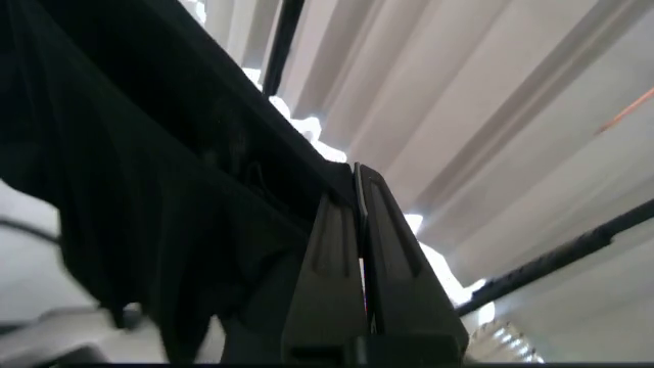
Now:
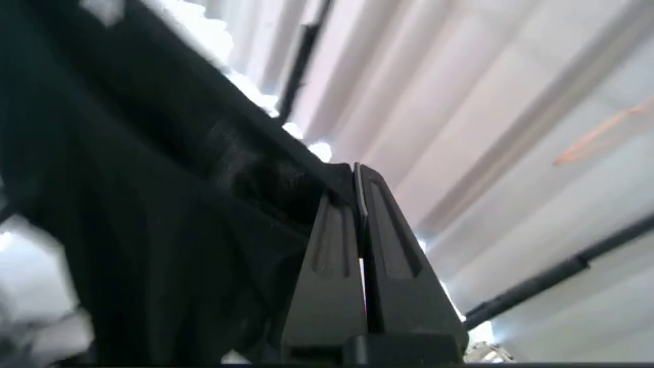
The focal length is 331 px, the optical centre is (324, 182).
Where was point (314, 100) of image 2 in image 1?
[301, 73]
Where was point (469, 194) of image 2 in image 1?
[468, 168]
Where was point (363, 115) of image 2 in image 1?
[354, 86]
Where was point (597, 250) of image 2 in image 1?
[624, 224]
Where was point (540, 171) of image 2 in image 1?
[543, 141]
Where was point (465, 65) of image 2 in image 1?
[464, 29]
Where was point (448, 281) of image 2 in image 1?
[446, 256]
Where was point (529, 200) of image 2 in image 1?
[532, 172]
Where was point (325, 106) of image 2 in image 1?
[314, 79]
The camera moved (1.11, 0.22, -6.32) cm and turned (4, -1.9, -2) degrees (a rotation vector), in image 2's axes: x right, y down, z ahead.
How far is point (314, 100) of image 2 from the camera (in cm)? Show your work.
Match in image 1: (301, 73)
Lens distortion: small
With the camera's turn undone = (301, 73) rotated by (-4, 1.9, 2) degrees = (316, 98)
Shift in x = 316 - 314 = 2 px, too small to triangulate
Depth ≈ 146.2 cm
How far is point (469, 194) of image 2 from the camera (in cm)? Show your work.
Match in image 1: (468, 168)
Lens distortion: small
With the camera's turn undone = (468, 168) rotated by (-4, 1.9, 2) degrees = (481, 196)
Shift in x = 481 - 469 = 12 px
Pixels from centre = 481 - 324 = 157 px
Depth = (focal length · move right - pixels from centre · move ahead) / shift = (331 · 1.11 - 157 · (-6.32)) / 12 = (367.41 - (-992.24)) / 12 = 1359.65 / 12 = 113.3 cm
